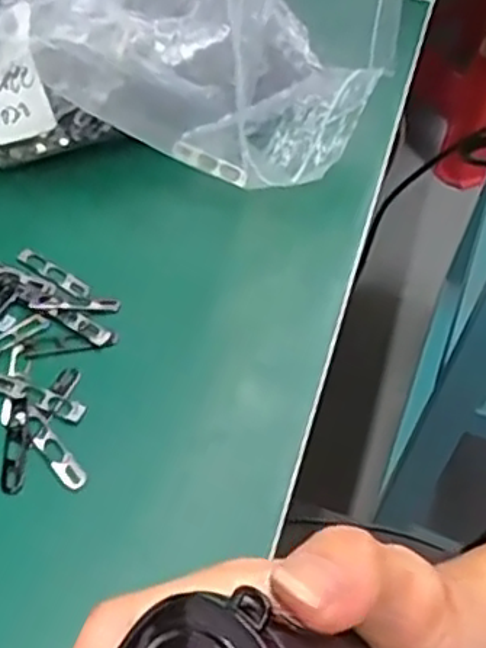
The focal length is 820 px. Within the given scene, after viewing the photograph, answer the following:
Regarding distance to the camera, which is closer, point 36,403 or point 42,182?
point 36,403

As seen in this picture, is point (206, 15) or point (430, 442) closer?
point (206, 15)

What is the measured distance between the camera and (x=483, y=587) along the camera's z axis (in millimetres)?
263

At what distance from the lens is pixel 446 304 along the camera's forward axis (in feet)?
4.151

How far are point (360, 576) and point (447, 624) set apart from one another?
49mm

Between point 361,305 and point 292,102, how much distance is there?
0.927 meters

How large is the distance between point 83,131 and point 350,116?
0.144 m

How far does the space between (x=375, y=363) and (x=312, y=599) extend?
1.235m

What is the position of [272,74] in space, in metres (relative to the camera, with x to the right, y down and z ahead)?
(0.016, -0.143, 0.475)

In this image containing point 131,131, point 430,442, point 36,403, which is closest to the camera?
point 36,403

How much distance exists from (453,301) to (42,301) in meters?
0.964

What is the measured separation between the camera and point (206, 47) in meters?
0.441

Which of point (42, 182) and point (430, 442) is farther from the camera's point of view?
point (430, 442)

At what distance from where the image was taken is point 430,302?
136.3 cm

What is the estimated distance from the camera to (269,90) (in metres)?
0.477

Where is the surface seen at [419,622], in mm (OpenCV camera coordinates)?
(43, 74, 211)

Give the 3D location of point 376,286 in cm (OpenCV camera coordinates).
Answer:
(21.3, -6.1, 136.0)

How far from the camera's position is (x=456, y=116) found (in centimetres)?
160.0

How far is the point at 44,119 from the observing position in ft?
1.384

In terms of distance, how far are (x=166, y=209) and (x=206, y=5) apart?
0.110 metres

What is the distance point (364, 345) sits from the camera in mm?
1379

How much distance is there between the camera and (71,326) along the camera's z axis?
38.5 centimetres

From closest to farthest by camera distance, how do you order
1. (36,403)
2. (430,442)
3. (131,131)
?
(36,403)
(131,131)
(430,442)
